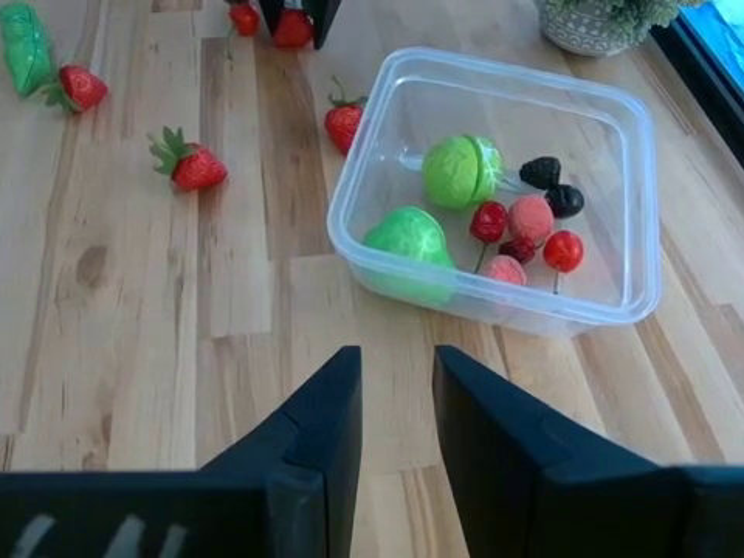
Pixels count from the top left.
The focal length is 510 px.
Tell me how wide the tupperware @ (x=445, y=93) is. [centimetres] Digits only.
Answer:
17.5
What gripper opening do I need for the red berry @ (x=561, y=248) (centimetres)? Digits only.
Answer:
2.4
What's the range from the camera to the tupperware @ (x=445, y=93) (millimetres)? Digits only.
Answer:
355
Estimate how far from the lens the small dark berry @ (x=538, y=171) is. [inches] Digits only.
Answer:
13.3
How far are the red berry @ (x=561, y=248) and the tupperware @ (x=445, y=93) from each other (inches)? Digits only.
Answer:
5.4
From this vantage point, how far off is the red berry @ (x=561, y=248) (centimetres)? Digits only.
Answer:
31.0
